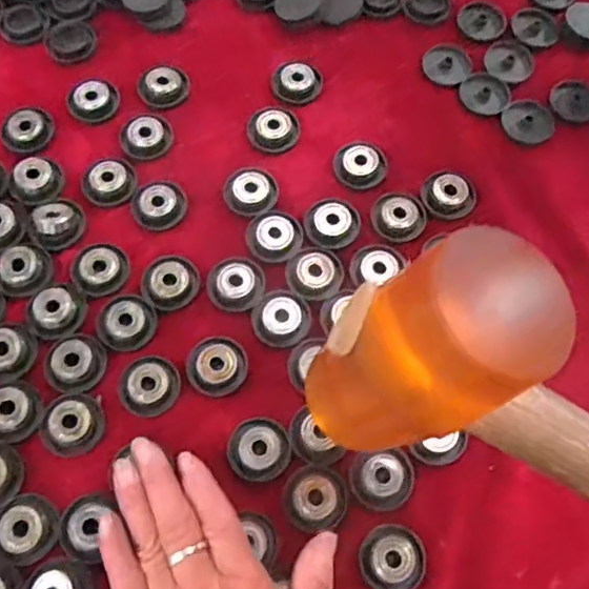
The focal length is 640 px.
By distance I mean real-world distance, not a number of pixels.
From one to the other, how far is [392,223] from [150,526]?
0.218 meters

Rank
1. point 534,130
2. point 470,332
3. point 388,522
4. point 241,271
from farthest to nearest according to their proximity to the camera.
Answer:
point 534,130
point 241,271
point 388,522
point 470,332

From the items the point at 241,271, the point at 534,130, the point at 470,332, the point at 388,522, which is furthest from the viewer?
the point at 534,130

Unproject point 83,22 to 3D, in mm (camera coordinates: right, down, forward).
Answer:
(-145, -187, 442)

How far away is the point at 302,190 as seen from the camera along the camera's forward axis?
398mm

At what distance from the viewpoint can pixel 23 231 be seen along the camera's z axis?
1.255 feet

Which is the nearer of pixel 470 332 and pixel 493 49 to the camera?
pixel 470 332

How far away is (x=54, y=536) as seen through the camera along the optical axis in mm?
320

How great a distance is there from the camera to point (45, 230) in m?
0.373

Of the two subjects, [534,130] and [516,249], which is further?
[534,130]

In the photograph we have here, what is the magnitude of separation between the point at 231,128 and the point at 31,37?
0.157 metres

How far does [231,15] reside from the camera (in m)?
0.448

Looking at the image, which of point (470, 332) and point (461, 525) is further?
point (461, 525)

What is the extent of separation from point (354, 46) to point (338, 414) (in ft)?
0.967

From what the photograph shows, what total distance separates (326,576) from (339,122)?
0.900 feet

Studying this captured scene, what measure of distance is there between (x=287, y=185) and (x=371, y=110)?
0.268ft

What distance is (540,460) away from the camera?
0.227 m

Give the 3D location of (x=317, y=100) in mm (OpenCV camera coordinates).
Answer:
(15, -129, 426)

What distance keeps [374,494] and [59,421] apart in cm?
17.1

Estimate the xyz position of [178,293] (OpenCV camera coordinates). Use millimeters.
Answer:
(-67, 0, 369)

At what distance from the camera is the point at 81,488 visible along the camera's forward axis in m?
0.327

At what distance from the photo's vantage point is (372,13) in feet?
1.481

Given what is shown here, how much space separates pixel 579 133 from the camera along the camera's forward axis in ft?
1.391
